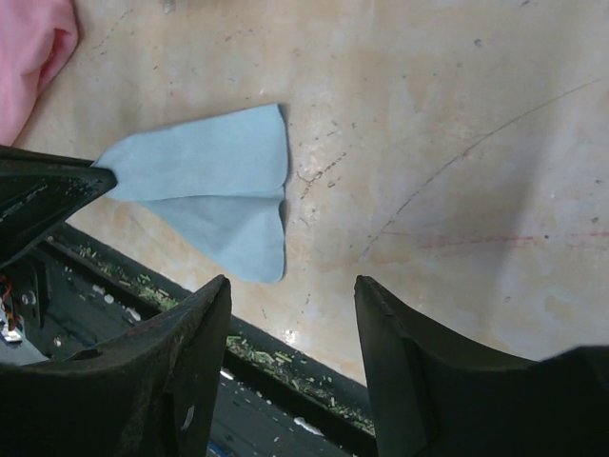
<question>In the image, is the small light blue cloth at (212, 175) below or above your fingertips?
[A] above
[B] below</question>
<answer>A</answer>
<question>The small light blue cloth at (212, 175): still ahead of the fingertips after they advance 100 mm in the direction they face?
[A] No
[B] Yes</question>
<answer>A</answer>
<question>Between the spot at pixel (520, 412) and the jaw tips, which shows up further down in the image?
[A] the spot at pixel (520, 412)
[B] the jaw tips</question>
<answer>A</answer>
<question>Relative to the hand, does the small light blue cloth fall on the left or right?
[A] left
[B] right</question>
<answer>A</answer>
